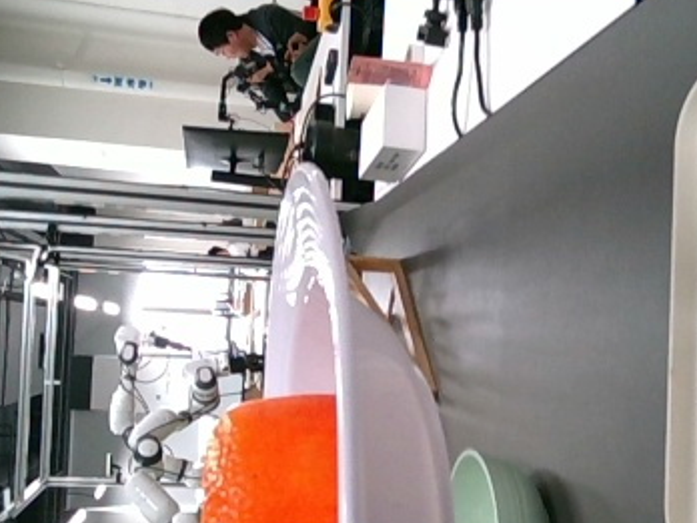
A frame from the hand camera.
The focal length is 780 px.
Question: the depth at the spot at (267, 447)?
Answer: 20 cm

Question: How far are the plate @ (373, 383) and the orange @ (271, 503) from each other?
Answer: 4 cm

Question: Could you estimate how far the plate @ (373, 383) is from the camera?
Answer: 17 cm

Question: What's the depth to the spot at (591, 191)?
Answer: 56 cm

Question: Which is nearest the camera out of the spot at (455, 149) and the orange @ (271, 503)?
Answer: the orange @ (271, 503)

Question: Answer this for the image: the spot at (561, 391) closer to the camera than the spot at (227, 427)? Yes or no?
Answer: no

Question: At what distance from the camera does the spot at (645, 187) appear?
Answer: 48 cm

